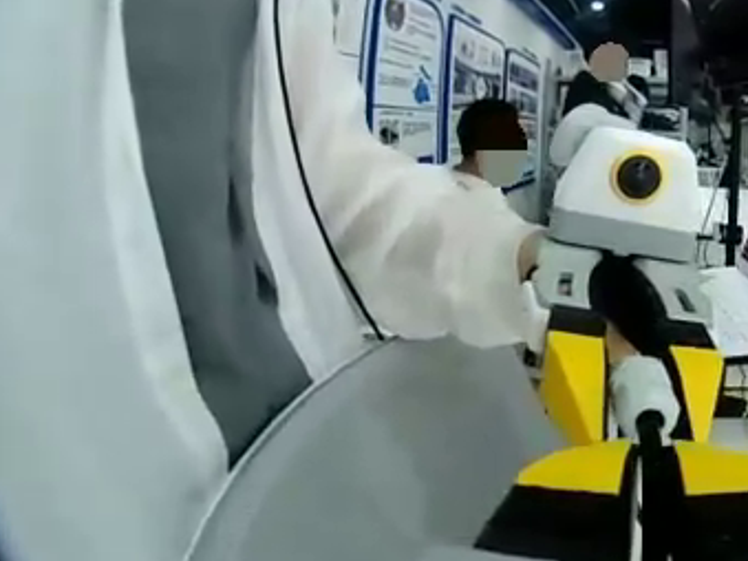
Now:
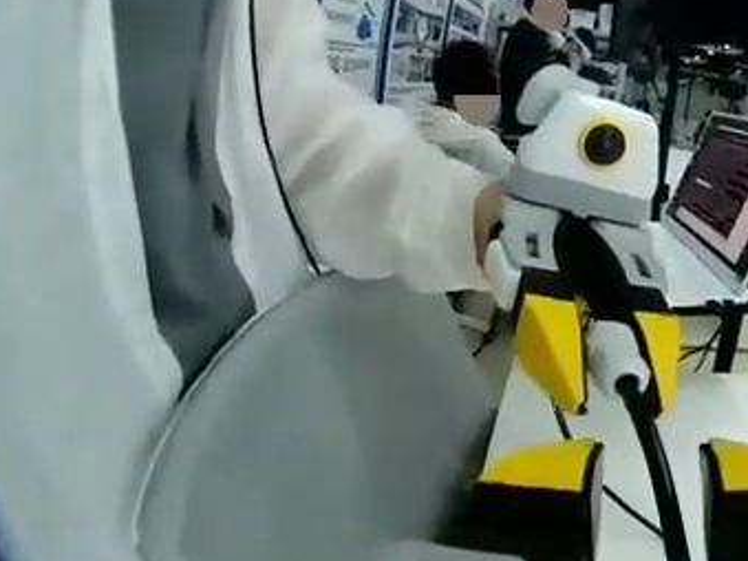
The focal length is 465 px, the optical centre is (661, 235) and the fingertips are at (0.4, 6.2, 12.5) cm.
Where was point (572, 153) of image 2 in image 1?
[606, 189]
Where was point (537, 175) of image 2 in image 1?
[572, 215]
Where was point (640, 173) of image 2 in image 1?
[680, 205]
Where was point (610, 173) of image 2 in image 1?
[647, 207]
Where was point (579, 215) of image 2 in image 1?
[620, 254]
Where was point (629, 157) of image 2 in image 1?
[667, 189]
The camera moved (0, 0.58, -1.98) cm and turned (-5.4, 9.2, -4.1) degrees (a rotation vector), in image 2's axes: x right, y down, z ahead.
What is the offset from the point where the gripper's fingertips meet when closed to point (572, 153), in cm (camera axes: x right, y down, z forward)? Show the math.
In image 1: (606, 189)
Lens distortion: too large to triangulate
Estimated depth: about 23.0 cm
Right of the camera: about -4.5 cm
Down from the camera: about -4.2 cm
From the fingertips = (right, down, depth) - fingertips = (-4.5, -4.2, 23.0) - (0.4, 6.2, 12.5) = (-4.9, -10.4, 10.5) cm
Would the fingertips close on that exact spot? no
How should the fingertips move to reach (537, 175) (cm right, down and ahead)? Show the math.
In image 1: (572, 215)
Lens distortion: too large to triangulate
Estimated depth: about 22.8 cm
Right of the camera: about -6.3 cm
Down from the camera: about -3.0 cm
From the fingertips = (right, down, depth) - fingertips = (-6.3, -3.0, 22.8) - (0.4, 6.2, 12.5) = (-6.7, -9.2, 10.3) cm
Would the fingertips close on that exact spot? no
